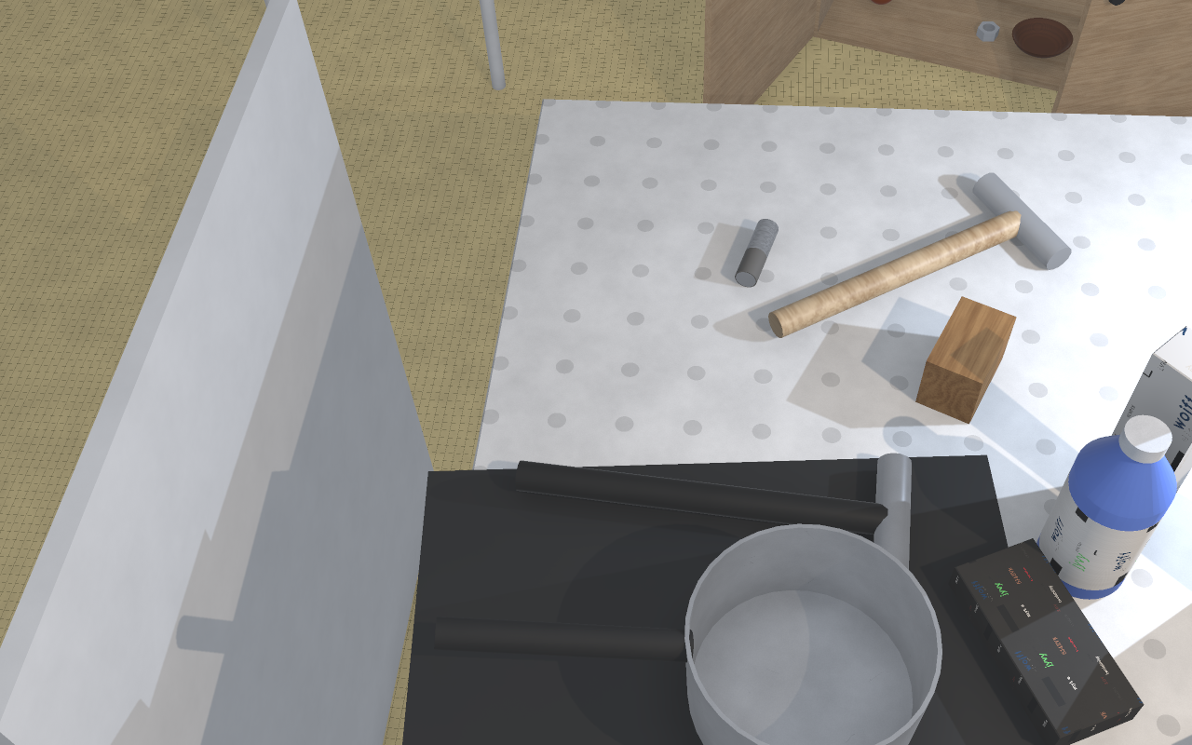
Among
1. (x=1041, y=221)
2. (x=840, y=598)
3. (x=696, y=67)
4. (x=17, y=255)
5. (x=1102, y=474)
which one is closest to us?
(x=1102, y=474)

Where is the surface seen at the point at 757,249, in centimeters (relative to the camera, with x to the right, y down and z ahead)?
(14.9, -11.3, 113.9)

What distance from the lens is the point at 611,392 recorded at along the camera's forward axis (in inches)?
42.33

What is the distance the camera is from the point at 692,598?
0.848 metres

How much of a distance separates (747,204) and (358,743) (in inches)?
35.15

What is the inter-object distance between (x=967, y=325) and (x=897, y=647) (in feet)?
0.920

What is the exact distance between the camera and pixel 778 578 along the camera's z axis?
93.2 centimetres

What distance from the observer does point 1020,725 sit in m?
0.879

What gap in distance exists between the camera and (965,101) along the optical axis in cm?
246.6

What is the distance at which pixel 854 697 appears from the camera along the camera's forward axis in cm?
89.4

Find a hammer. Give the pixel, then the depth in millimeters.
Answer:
[932, 258], 1118 millimeters

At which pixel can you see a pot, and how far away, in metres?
(772, 642), 0.923 metres

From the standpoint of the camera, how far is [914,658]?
0.881 m

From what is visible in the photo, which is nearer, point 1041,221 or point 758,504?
point 758,504

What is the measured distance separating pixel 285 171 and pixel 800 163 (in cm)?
51.6

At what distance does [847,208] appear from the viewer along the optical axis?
119.3cm

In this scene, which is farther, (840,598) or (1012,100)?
(1012,100)

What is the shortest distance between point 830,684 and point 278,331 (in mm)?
660

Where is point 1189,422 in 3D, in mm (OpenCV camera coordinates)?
(401, 34, 837)
